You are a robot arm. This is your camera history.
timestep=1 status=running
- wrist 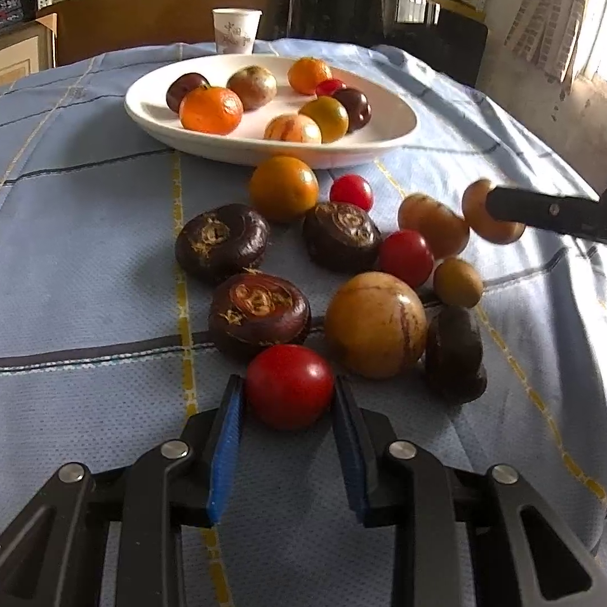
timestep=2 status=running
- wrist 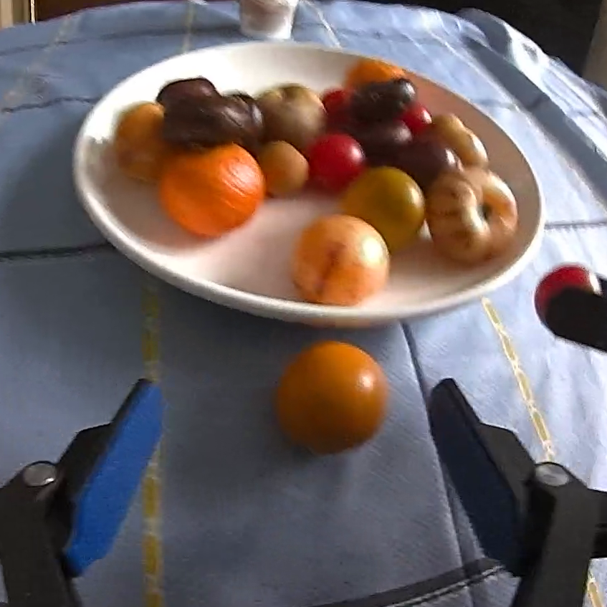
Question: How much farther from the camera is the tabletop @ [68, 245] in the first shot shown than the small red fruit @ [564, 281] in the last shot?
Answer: 3.8 cm

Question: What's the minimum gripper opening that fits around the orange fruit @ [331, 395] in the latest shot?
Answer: 3.7 cm

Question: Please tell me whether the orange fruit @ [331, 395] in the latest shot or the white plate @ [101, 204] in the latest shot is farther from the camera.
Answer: the white plate

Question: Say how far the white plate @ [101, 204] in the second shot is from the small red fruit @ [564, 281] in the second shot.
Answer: 18.4 cm

